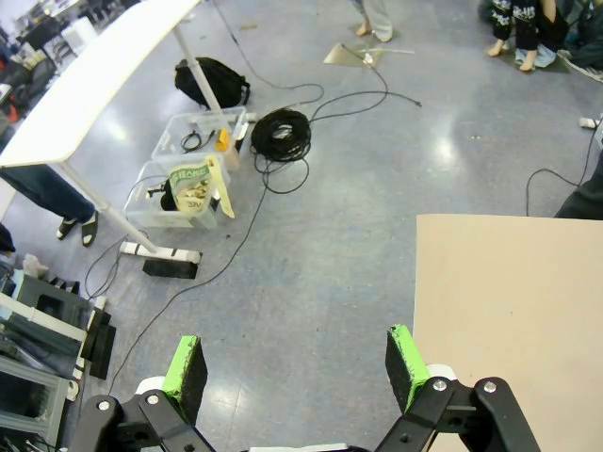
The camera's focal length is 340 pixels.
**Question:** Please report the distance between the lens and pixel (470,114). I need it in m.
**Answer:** 1.74

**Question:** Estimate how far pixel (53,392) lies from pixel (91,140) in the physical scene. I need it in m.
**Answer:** 2.26

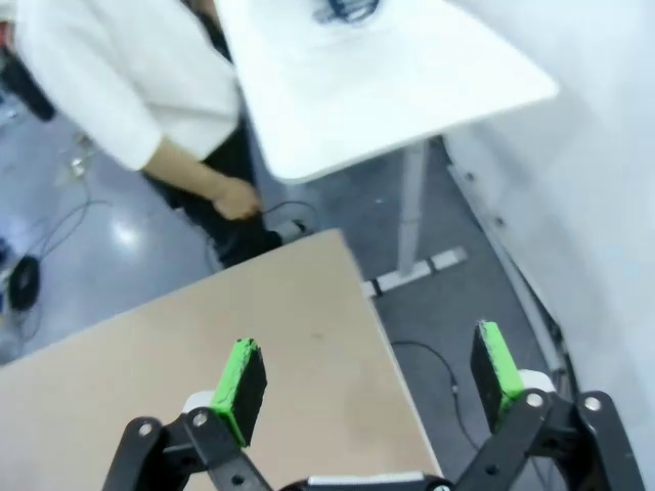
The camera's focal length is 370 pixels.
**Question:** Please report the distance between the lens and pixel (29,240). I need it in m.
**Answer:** 1.87

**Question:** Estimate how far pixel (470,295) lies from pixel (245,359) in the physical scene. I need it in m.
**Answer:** 1.27

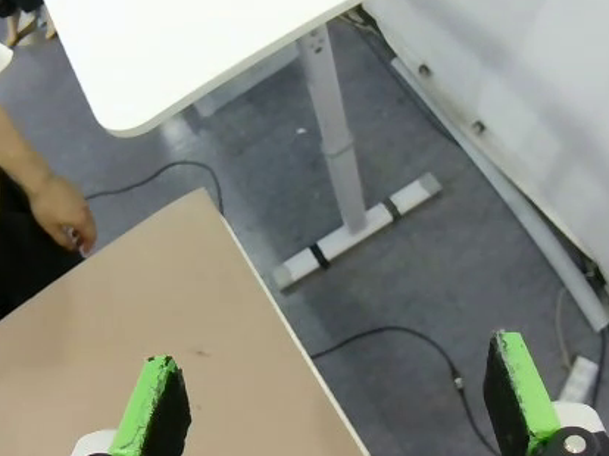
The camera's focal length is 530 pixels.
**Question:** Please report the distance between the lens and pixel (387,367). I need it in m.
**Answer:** 1.18

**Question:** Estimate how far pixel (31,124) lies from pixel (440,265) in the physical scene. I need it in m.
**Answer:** 1.49

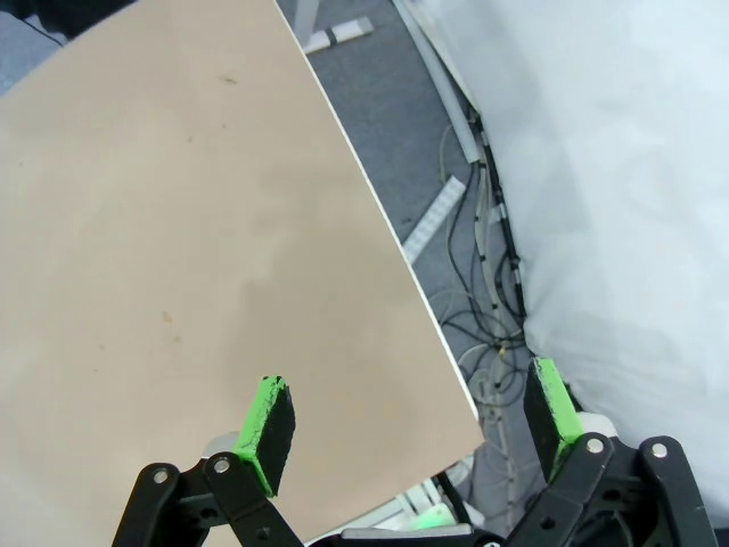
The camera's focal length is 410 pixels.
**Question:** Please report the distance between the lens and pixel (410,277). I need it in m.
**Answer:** 0.35

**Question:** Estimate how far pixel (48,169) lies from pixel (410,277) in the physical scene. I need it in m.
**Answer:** 0.34

